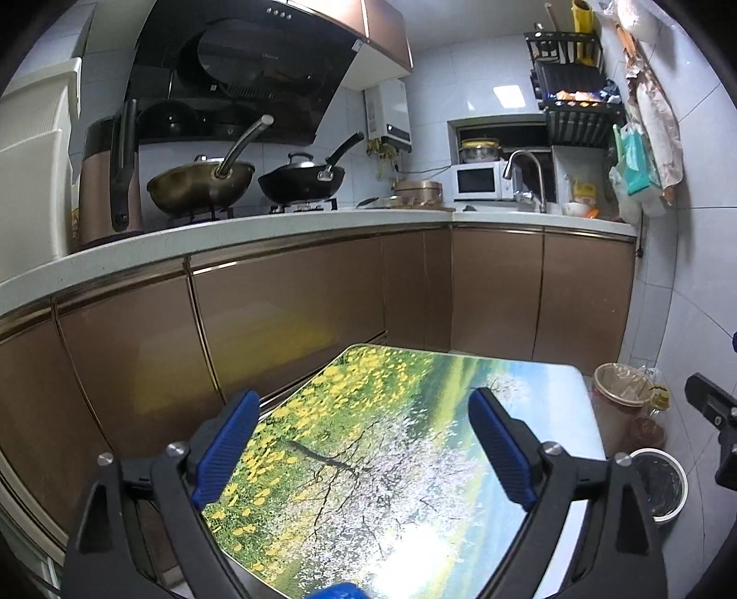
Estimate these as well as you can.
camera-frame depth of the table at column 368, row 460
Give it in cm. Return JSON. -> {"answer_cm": 37}
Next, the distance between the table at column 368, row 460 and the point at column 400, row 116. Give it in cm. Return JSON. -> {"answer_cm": 191}
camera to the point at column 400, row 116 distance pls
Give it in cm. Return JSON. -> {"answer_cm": 154}
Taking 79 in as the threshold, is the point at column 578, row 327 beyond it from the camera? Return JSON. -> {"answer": false}
